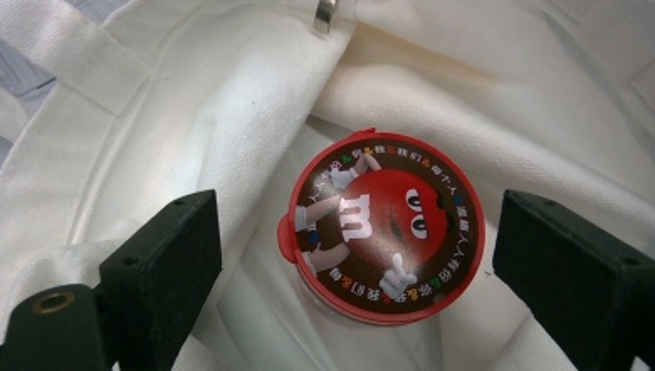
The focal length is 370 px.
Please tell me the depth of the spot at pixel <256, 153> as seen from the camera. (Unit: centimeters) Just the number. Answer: 14.8
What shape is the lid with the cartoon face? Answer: Round
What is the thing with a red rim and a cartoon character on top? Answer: A lidded M&M's candy container
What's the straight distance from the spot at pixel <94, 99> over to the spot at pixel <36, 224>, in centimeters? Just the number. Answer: 5.3
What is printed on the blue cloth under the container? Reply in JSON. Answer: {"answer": null, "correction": "The cloth under the container is white, not blue, and no print is visible on it."}
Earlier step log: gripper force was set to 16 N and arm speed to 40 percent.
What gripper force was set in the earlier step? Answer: 16 N
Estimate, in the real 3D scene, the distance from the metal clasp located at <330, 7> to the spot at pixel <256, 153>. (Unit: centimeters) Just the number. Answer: 8.0
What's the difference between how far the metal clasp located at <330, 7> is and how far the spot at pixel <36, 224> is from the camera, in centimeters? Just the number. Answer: 3.2
